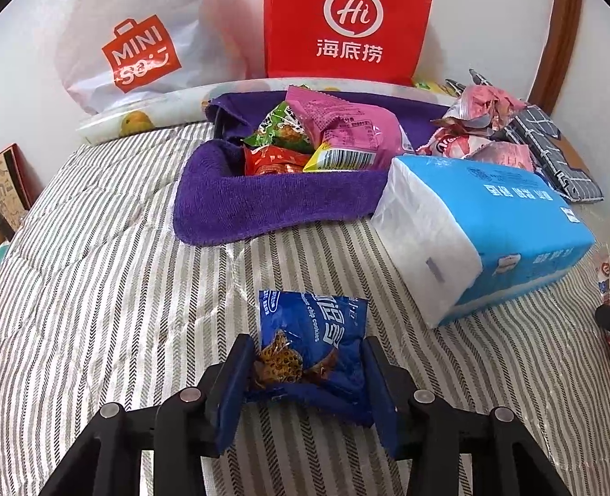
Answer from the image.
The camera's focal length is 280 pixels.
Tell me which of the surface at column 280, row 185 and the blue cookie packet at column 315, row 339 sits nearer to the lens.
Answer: the blue cookie packet at column 315, row 339
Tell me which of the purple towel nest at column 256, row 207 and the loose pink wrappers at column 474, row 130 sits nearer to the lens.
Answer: the purple towel nest
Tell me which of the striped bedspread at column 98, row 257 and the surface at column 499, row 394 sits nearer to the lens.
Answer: the surface at column 499, row 394
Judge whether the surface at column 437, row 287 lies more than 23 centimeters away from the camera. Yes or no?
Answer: no
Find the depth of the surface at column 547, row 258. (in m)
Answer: about 0.112 meters
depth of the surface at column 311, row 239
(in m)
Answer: about 0.175 meters
